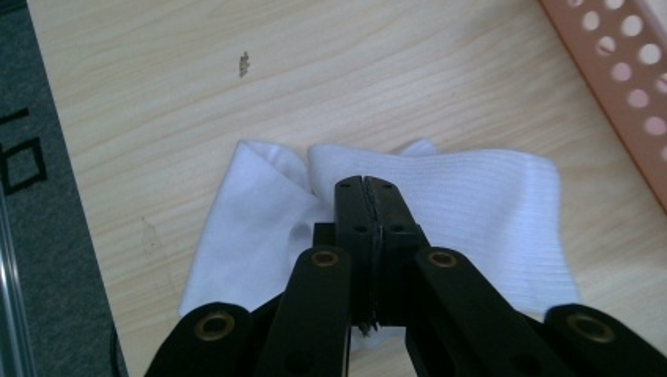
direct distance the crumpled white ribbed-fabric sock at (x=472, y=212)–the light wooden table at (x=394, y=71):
91 mm.
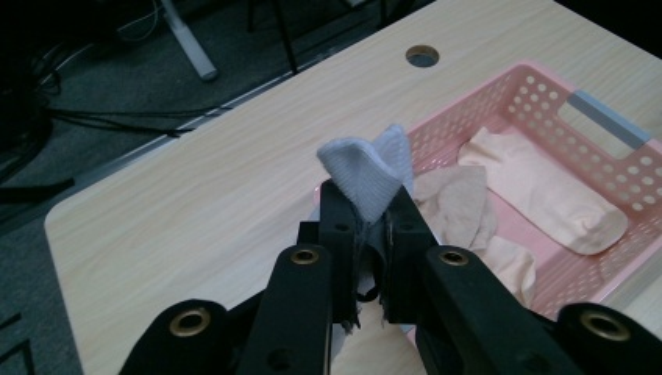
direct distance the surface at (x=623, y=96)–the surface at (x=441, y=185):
305 mm.
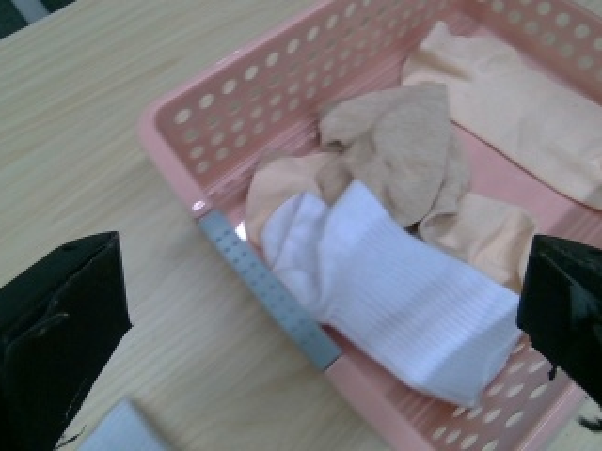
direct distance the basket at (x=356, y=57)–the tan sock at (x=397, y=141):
76 mm.
